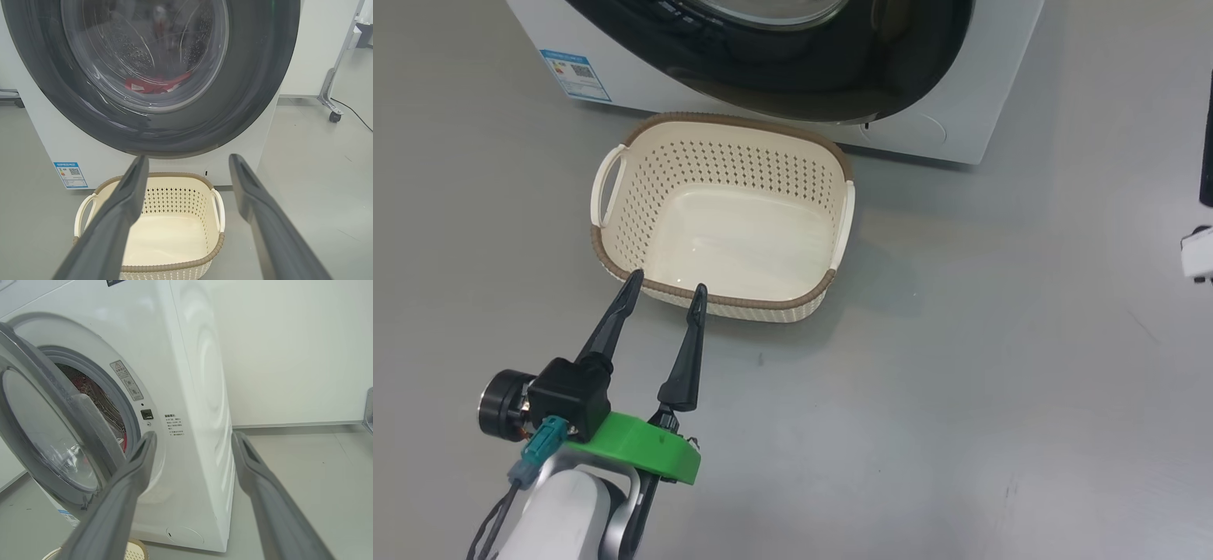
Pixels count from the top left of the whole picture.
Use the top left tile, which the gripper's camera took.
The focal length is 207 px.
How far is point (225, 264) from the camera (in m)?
0.450
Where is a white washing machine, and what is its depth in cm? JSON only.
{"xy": [54, 145], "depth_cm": 46.4}
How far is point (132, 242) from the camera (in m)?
0.454
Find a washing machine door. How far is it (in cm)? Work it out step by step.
Location: (260, 82)
Edges: (26, 67), (287, 67)
Size in pixels = 287 - 26 = 261 px
True size ~ 42.1 cm
Depth = focal length * true size / size in pixels = 207 * 42.1 / 261 = 33.4 cm
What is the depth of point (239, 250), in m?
0.479
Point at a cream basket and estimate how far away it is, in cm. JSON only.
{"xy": [172, 265], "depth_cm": 31.5}
